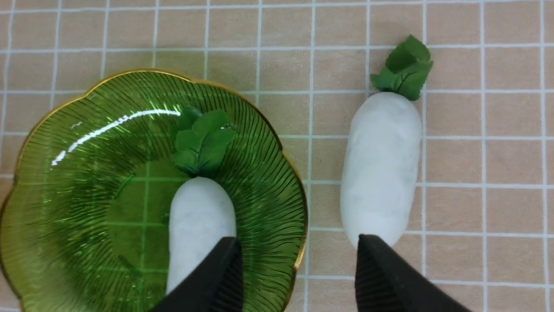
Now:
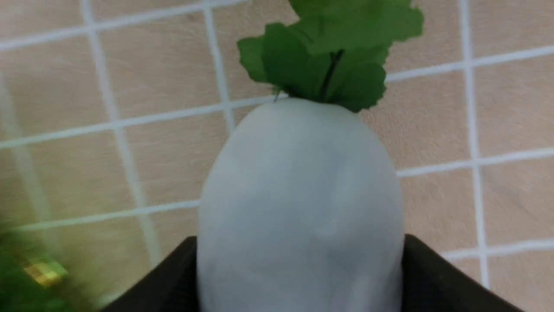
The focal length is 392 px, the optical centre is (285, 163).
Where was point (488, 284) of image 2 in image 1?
[485, 203]
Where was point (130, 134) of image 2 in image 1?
[317, 98]
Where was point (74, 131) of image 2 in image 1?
[289, 92]
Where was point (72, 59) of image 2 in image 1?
[299, 60]
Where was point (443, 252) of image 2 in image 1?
[463, 182]
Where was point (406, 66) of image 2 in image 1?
[455, 88]
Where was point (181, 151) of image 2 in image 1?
[340, 110]
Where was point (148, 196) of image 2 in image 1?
[318, 129]
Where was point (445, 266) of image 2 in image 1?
on the gripper
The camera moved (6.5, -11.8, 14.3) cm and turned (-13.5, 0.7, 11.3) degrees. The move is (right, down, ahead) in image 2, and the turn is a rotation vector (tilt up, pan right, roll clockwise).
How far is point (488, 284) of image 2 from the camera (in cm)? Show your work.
Match in image 1: (485, 203)
Lens distortion: small
Without the rotation = (485, 203) rotated by (13.5, -0.7, -11.3) degrees = (477, 71)
Disparity in y = 71 - 284 = -213 px
Pixels from centre = 71 - 163 = -92 px
Depth = (focal length * move down - pixels from centre * move ahead) / disparity = (392 * (-11.8) - (-92) * 14.3) / (-213) = (-4625.6 - (-1315.6)) / (-213) = -3310 / (-213) = 15.5 cm
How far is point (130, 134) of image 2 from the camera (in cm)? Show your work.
Match in image 1: (317, 98)
Lens distortion: small
Without the rotation = (317, 98) rotated by (13.5, -0.7, -11.3) degrees = (290, -7)
Disparity in x = 290 - 130 = 160 px
Pixels from centre = 290 - 285 = 5 px
Depth = (focal length * move right - pixels from centre * move ahead) / disparity = (392 * 6.5 - 5 * 14.3) / 160 = (2548 - 71.5) / 160 = 2476.5 / 160 = 15.5 cm
